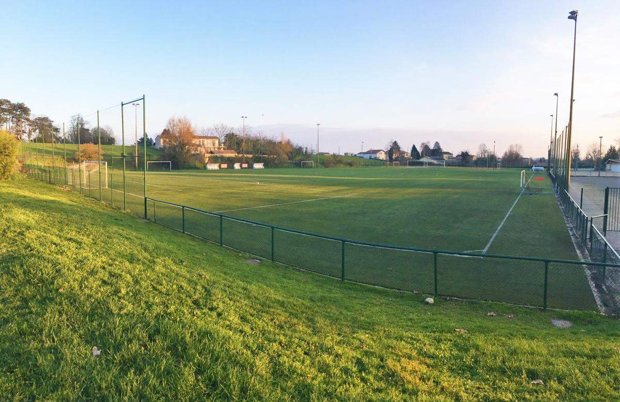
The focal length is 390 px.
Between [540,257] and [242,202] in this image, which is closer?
[540,257]

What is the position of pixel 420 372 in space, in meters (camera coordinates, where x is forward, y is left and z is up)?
(4.61, -1.33, -2.05)

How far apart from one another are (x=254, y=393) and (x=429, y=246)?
1257 cm

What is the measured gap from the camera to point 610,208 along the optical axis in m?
20.5

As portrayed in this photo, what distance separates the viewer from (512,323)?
723 centimetres

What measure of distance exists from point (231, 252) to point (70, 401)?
929 centimetres

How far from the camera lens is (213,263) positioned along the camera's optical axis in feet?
33.9

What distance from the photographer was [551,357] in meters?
5.11

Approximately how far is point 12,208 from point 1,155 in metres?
20.2

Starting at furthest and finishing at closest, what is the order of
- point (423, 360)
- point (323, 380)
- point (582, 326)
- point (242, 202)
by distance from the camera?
1. point (242, 202)
2. point (582, 326)
3. point (423, 360)
4. point (323, 380)

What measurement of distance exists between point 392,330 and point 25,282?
5.73m

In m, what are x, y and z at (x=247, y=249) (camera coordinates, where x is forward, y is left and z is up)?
(13.35, 2.16, -1.68)

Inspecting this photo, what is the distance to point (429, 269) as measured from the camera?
11.6m

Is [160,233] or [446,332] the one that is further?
[160,233]

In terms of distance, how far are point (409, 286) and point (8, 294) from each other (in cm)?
830

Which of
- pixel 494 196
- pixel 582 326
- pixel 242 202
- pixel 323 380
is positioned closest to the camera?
pixel 323 380

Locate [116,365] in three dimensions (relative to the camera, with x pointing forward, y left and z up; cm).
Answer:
(400, 201, -170)

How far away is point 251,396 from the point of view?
12.2ft

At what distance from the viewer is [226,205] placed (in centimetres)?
2556

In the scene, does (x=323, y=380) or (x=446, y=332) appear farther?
(x=446, y=332)

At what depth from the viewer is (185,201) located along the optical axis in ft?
89.5

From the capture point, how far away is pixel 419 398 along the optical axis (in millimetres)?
4008

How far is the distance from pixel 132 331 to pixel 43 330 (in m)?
1.04
